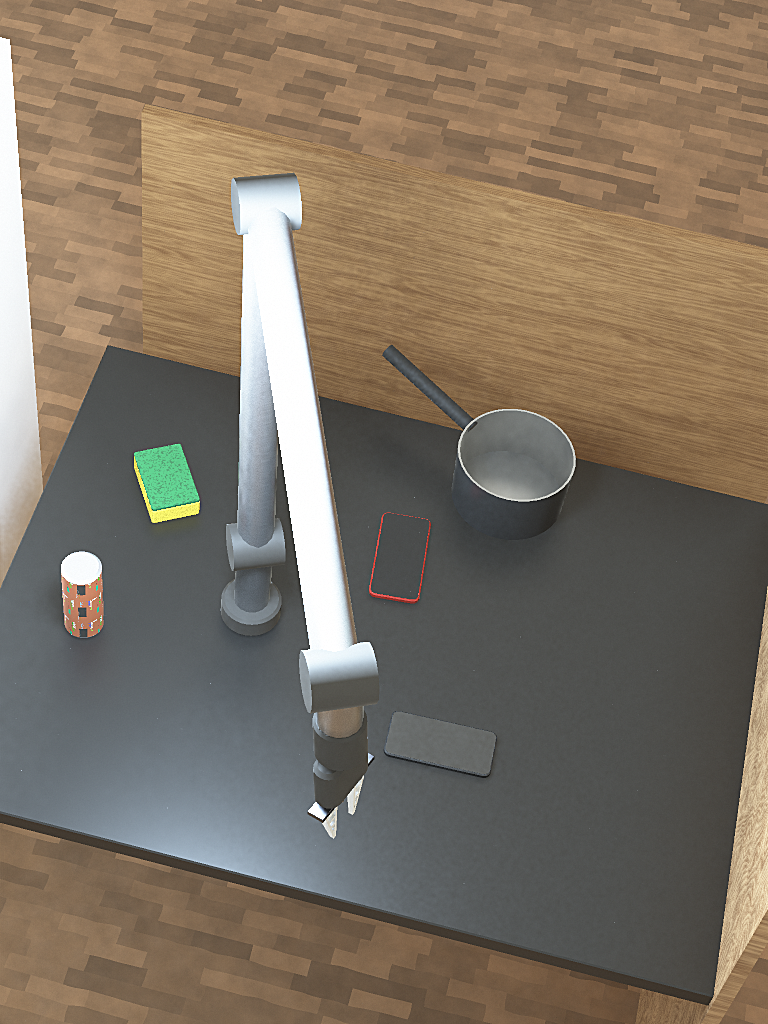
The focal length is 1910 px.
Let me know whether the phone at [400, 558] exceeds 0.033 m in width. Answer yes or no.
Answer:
yes
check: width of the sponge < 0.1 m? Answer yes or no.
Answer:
yes
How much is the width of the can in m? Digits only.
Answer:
0.05
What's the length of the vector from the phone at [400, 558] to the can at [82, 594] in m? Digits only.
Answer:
0.47
